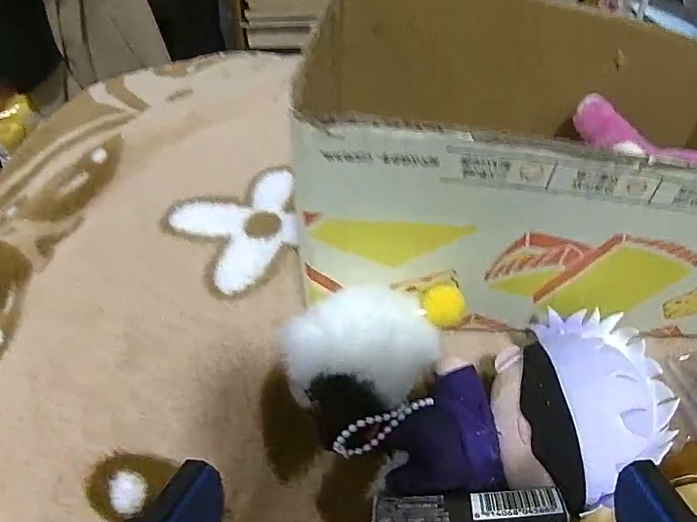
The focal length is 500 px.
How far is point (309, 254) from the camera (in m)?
0.18
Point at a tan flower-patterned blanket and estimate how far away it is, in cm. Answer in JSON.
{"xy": [20, 364], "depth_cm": 20.1}
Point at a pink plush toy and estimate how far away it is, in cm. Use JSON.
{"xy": [615, 128], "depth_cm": 25.4}
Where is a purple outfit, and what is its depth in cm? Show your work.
Pixel: (471, 428)
Edge pixels: (383, 442), (495, 426)
Size in pixels = sqrt((495 - 383)^2 + (442 - 426)^2) = 113 px
Real size ≈ 4.3 cm
Distance = focal length * real size / size in pixels = 500 * 4.3 / 113 = 19.0 cm
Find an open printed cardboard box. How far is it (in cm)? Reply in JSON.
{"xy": [550, 234], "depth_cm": 17.8}
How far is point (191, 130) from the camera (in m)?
0.30
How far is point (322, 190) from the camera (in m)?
0.16
